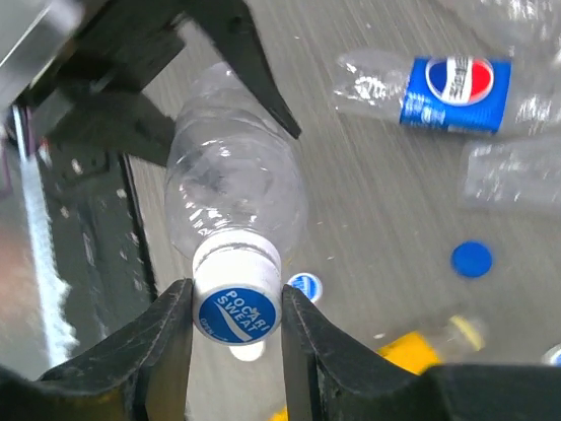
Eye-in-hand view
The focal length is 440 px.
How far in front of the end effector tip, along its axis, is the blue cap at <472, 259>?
about 136 mm

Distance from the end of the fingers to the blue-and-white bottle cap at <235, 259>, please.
about 16 mm

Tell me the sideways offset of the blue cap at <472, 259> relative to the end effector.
188 mm to the right

